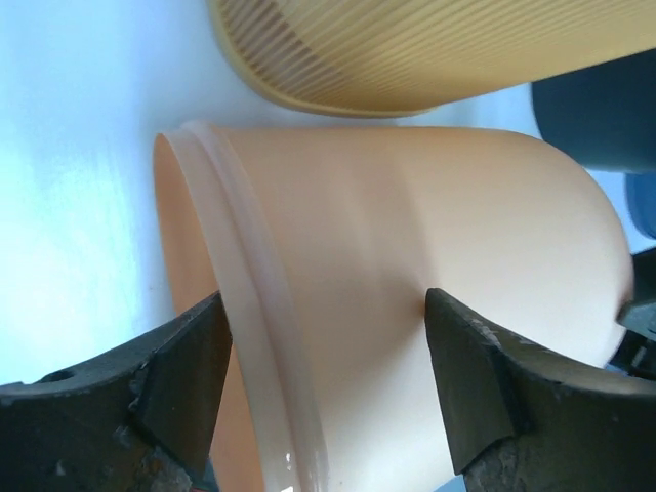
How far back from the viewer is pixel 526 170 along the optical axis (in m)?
0.20

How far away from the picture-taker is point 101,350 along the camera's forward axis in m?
0.30

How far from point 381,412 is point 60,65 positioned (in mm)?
290

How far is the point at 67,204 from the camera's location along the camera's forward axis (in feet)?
0.91

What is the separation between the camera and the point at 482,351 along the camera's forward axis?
91mm

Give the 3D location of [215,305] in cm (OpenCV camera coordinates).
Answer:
(-3.7, 1.9, 12.5)

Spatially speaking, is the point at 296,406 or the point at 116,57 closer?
the point at 296,406

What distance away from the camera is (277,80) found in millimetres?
286

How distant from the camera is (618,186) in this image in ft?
1.77

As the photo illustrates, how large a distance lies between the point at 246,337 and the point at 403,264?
6.1cm

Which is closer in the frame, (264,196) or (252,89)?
(264,196)

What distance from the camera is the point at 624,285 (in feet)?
0.72

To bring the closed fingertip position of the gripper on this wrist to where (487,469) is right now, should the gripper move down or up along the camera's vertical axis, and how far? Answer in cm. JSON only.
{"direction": "down", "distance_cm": 3.1}

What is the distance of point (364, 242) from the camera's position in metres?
0.14

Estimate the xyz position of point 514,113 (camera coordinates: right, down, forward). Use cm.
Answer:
(19.7, -14.5, 43.6)

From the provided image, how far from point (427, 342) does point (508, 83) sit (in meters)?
0.19

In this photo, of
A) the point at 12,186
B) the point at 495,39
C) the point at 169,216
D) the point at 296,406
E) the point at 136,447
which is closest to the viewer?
the point at 136,447

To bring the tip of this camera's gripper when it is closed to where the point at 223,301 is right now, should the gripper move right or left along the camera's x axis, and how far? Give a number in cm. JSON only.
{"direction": "left", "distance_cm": 3.0}

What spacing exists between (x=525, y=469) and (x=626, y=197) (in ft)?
2.01

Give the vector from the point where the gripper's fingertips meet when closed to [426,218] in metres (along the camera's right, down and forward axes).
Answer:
(0.039, -0.030, 0.007)

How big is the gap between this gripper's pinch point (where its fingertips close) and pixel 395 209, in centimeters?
4.2

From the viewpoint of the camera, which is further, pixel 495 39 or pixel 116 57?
pixel 116 57

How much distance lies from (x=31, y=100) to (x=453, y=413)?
12.05 inches

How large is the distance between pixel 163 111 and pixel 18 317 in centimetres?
17.8

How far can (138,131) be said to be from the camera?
286mm

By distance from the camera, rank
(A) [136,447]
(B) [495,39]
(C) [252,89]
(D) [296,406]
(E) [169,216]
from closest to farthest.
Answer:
(A) [136,447] < (D) [296,406] < (B) [495,39] < (E) [169,216] < (C) [252,89]

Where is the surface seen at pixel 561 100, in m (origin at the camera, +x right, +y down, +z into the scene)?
(0.238, -0.151, 0.415)
